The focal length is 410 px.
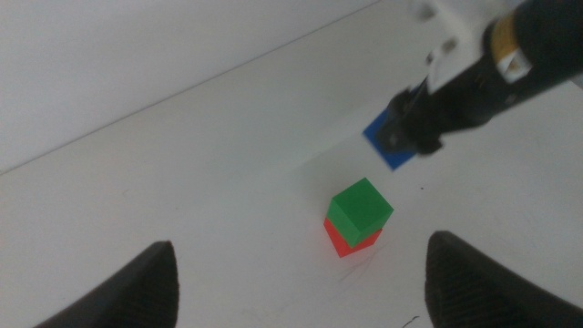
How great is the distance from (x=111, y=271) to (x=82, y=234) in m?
0.07

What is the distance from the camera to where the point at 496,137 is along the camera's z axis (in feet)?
2.10

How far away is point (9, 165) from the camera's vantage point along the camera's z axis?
1.888 feet

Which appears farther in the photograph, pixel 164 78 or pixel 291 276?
pixel 164 78

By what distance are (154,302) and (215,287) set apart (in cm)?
43.1

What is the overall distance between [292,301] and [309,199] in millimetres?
143

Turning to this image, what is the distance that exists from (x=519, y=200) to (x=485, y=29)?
395 millimetres

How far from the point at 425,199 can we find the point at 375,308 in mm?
171

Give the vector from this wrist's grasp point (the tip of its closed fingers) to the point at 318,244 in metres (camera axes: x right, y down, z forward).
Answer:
(0.026, 0.075, 0.422)

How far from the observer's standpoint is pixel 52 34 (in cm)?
47.0

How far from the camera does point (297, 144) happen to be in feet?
2.08

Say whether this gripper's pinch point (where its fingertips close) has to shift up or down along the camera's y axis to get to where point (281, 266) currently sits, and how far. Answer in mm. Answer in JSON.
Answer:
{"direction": "down", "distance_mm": 99}

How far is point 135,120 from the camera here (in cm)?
64.4

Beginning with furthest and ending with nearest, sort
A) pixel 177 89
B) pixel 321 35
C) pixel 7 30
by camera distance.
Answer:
pixel 321 35, pixel 177 89, pixel 7 30

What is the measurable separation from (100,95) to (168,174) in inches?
5.56

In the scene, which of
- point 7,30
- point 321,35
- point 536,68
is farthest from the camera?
point 321,35

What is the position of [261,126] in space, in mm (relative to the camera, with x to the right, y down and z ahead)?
(-54, -63, 648)

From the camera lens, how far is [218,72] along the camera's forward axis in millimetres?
678

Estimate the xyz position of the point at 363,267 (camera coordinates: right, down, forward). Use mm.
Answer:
(86, 128, 522)

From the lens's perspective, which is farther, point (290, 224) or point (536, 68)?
point (290, 224)

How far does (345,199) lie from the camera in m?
0.46

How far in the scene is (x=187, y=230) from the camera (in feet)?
1.81

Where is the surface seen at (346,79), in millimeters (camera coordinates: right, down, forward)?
(87, -148, 705)

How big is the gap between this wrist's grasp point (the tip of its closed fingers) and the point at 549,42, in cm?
18.9

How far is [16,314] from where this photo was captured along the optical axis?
1.613 feet

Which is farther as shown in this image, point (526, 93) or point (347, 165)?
point (347, 165)

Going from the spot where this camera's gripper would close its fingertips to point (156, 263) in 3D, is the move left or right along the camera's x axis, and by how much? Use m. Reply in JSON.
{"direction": "left", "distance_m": 0.038}
